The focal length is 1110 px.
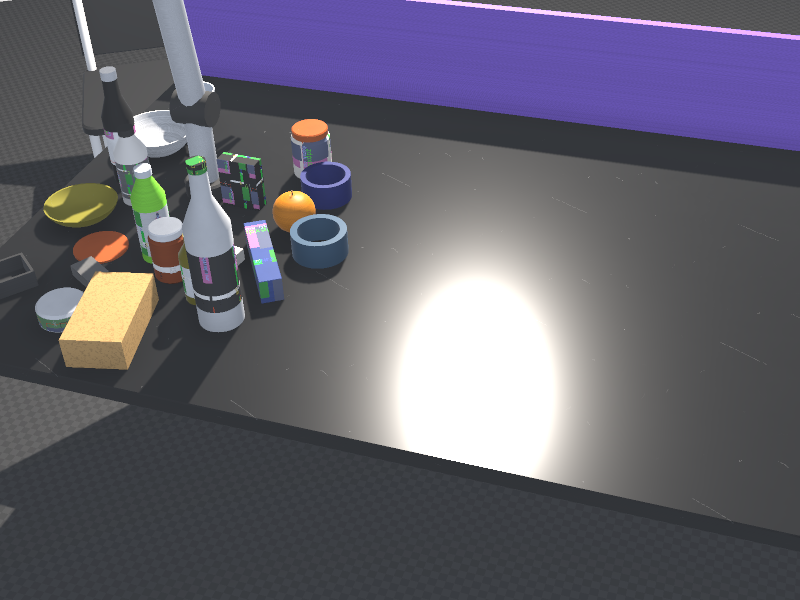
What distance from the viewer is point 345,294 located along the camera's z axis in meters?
1.876

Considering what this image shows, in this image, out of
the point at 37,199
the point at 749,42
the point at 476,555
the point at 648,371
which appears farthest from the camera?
the point at 37,199

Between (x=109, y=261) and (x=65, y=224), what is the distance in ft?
0.425

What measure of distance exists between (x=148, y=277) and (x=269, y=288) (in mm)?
201

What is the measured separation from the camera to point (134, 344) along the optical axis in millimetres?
1766

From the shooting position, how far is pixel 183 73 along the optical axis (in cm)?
195.4

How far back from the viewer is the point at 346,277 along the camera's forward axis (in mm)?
1915

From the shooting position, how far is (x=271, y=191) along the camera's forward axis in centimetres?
214.4

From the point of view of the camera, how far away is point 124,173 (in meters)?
2.075

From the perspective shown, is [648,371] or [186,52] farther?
[186,52]

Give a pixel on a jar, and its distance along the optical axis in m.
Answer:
[166, 248], 1.863 m

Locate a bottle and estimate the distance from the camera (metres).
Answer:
(127, 158), 2.053 metres

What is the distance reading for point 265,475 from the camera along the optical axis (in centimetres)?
273.6

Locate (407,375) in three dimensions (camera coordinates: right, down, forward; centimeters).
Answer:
(1.2, 11.7, 170.8)

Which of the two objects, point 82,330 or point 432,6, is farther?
point 432,6

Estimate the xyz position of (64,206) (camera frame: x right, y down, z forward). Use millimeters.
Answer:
(-640, -178, 2108)

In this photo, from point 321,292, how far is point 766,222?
818 millimetres

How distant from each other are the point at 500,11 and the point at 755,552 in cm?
132.8

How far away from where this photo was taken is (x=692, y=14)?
481.5 centimetres
